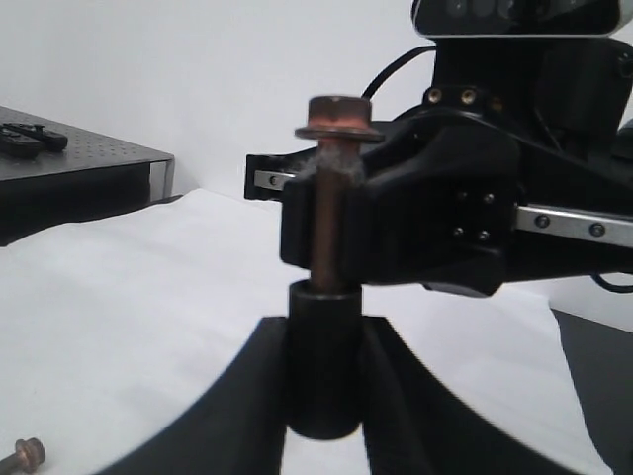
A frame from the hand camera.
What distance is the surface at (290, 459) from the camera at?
31.9 centimeters

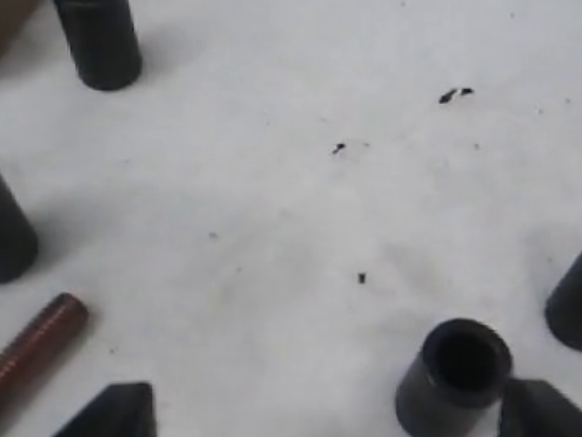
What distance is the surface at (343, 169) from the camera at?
22.2 centimeters

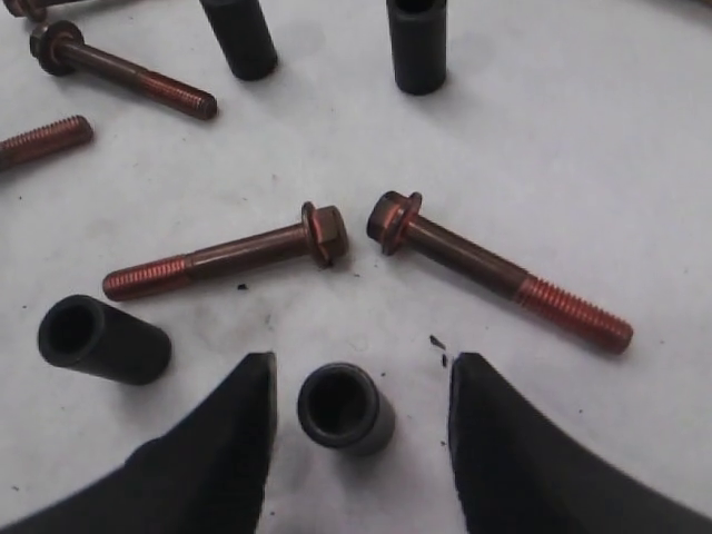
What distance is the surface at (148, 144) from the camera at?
17.4 centimeters

